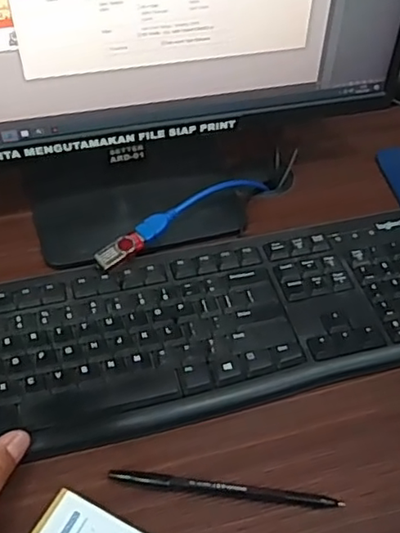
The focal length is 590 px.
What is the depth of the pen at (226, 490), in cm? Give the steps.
Edge pixels: (108, 474), (345, 505)
Physical size parallel to the image plane ≈ 15.4 cm
Size in pixels = √((345 − 108)² + (505 − 474)²) = 239 px
Distance from the camera = focal length × physical size / size in pixels = 590 × 15.4 / 239 = 38.0 cm
